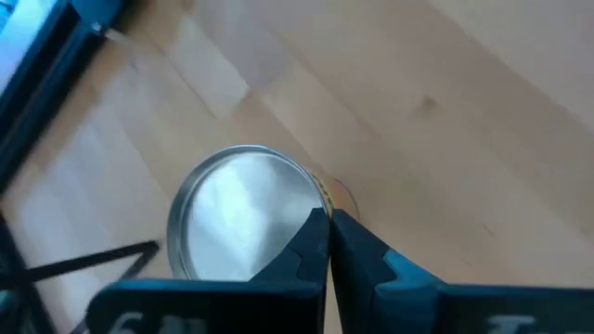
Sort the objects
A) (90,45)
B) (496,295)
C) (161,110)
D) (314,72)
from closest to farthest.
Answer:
(496,295) < (314,72) < (161,110) < (90,45)

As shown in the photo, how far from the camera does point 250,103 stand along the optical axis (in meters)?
0.278

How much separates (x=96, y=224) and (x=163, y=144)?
0.137m

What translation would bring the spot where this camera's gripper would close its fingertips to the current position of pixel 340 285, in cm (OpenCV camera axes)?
(0.2, 1.5, -2.2)

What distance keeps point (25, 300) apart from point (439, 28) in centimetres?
55.7

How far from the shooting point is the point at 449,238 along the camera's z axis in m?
0.212

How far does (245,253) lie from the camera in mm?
125

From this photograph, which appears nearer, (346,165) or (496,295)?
(496,295)

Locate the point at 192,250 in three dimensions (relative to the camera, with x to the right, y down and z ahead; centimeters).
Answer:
(-4.7, 3.6, 13.1)

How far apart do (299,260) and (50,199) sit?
453 mm

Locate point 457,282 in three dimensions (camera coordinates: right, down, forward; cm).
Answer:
(11.1, 8.0, 21.0)

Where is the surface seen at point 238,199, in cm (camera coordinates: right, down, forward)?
(-2.6, 1.3, 12.9)

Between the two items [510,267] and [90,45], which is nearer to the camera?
[510,267]

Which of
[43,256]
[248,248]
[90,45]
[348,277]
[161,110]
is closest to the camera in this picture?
[348,277]

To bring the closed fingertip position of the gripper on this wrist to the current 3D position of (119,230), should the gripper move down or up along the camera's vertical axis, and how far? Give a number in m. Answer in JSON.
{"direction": "down", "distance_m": 0.050}

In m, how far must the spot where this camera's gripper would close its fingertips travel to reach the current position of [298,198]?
0.017

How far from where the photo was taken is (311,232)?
8.3 cm

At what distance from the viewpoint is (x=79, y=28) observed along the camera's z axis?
0.356 meters

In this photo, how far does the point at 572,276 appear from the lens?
0.610ft

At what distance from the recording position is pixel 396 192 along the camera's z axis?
227mm

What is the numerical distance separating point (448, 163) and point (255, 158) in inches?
6.00

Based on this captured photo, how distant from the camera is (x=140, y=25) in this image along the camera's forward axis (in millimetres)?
337

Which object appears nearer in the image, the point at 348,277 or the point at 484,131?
the point at 348,277

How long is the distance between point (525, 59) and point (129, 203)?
38.2cm

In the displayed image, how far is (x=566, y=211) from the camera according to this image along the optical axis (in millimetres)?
188

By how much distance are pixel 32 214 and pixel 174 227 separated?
1.319 ft

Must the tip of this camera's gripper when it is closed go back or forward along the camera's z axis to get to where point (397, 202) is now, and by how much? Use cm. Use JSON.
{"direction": "forward", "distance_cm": 11.7}
